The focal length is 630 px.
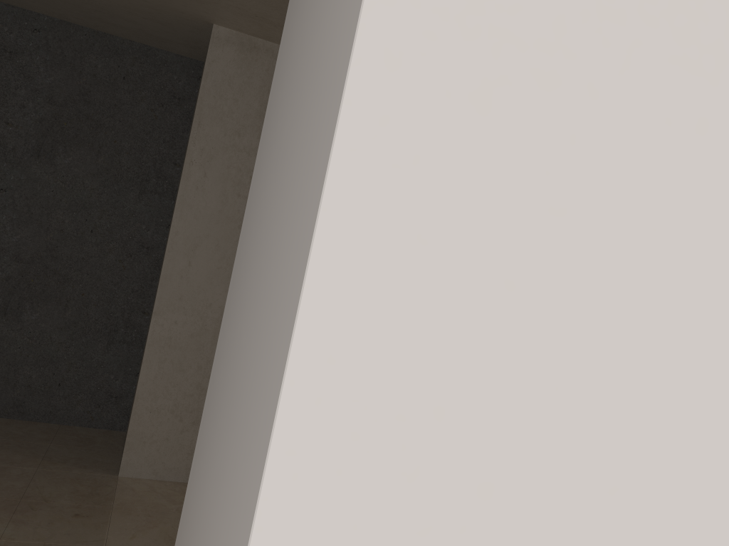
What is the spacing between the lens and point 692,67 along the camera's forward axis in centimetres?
72

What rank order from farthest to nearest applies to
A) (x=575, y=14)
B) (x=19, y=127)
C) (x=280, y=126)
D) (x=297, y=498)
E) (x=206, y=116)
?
(x=19, y=127), (x=206, y=116), (x=280, y=126), (x=575, y=14), (x=297, y=498)

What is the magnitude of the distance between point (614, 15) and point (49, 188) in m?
3.95

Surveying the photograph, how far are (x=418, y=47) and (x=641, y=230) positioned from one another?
12.8 inches

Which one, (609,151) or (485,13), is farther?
(609,151)

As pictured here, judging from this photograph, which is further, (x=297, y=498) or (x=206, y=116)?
(x=206, y=116)

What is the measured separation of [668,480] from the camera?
75cm

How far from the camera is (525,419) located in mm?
683

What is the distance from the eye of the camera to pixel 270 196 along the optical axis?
35.8 inches

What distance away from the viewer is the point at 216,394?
1.03 meters

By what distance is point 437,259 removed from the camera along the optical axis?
641 mm

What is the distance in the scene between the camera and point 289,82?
95cm

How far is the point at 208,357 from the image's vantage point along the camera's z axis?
351 cm

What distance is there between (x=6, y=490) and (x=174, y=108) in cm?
244

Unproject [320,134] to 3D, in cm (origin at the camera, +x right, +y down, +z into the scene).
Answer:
(-5, -14, 66)

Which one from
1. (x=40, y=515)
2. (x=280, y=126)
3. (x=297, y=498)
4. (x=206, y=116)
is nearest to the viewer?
(x=297, y=498)

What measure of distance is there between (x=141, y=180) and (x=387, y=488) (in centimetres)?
385

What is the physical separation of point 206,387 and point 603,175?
3133 mm

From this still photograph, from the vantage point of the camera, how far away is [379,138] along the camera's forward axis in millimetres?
613

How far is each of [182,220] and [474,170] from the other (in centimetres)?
299

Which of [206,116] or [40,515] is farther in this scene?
[206,116]

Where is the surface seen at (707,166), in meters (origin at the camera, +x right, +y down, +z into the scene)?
(0.40, -0.13, 0.74)

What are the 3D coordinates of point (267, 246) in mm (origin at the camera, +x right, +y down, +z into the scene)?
(-130, -36, 844)
